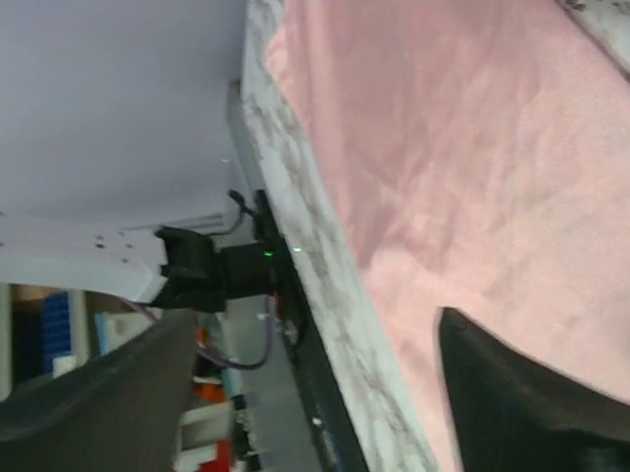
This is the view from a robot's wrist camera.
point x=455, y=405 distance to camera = 12 cm
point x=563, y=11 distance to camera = 20 cm
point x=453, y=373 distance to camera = 12 cm
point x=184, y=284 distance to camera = 58 cm
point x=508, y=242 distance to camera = 24 cm
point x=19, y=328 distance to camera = 244 cm
